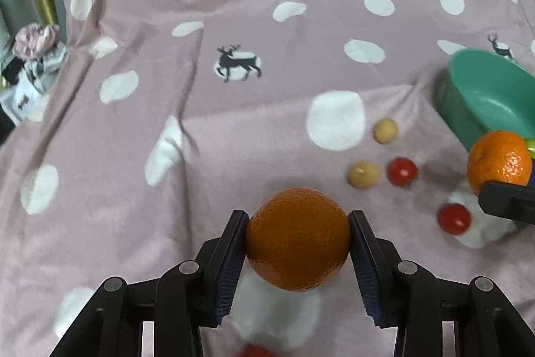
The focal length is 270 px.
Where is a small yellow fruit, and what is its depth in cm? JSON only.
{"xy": [362, 175], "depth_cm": 23.0}
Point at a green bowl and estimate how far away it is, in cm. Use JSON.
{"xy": [486, 92], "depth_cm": 32.0}
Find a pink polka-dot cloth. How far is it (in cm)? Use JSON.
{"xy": [232, 69], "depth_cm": 35.5}
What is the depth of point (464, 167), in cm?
22.7
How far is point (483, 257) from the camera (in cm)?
18.0
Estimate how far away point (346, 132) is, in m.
0.285
